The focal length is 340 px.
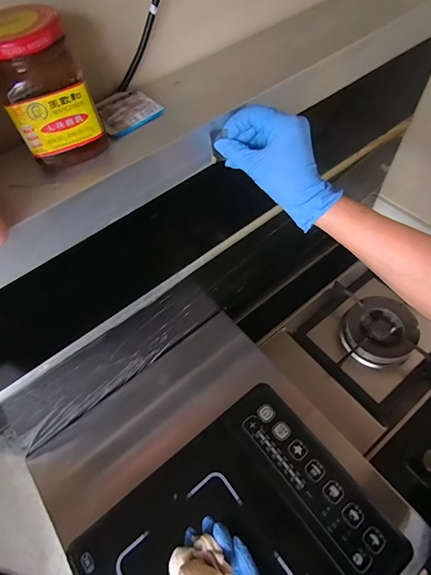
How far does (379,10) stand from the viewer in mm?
480

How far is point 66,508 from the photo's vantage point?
1.779 ft

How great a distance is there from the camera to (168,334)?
60.3cm

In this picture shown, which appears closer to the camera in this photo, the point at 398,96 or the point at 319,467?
the point at 319,467

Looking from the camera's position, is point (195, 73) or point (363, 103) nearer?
point (195, 73)

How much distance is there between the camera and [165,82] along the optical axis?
390mm

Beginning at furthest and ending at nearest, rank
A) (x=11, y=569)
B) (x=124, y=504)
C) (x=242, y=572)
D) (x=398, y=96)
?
(x=398, y=96)
(x=11, y=569)
(x=124, y=504)
(x=242, y=572)

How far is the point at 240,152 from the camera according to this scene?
14.14 inches

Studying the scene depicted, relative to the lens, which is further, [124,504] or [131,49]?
[124,504]

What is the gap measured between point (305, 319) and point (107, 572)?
55.3 centimetres

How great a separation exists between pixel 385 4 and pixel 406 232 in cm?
37.9

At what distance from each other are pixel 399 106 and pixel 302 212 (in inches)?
21.14

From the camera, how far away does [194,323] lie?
2.112 feet

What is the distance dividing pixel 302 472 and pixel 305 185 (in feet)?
1.253

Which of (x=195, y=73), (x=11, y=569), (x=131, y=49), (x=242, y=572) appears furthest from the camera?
(x=11, y=569)

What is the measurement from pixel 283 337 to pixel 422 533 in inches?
15.05

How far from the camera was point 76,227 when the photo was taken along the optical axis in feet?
1.144

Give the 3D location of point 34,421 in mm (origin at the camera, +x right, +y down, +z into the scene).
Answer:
(-268, 198, 509)

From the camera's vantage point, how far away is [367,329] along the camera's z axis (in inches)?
28.76

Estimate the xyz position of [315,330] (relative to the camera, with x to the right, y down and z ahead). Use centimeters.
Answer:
(23.4, 10.2, 80.8)

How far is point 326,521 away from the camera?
444 millimetres

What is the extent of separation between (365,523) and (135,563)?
298mm

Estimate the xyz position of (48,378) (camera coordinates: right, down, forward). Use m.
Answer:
(-0.219, 0.119, 0.450)
